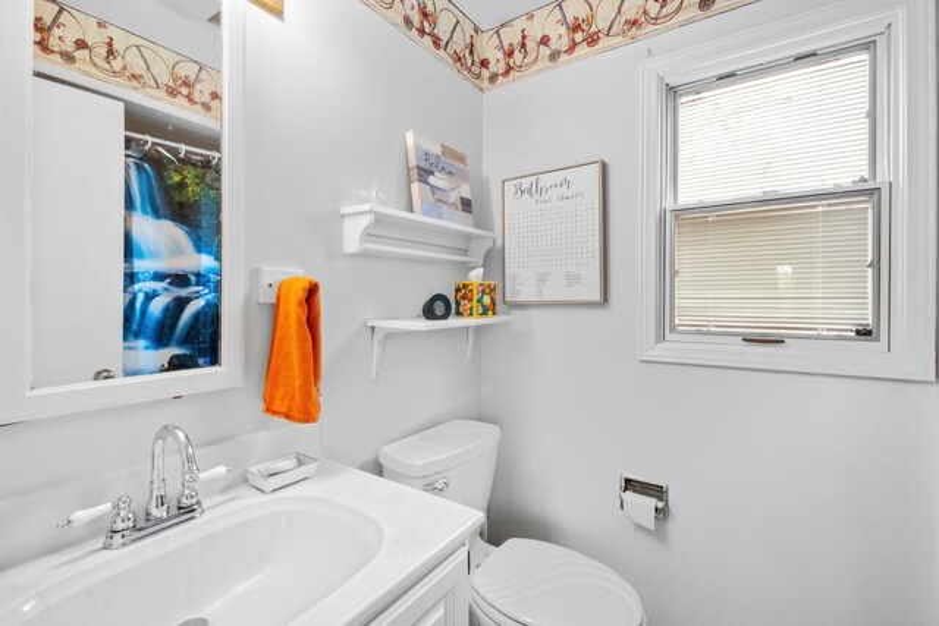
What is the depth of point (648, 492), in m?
1.477
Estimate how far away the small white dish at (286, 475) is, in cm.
100.6
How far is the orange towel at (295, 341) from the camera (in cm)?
99.9
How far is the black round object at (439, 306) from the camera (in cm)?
149.4
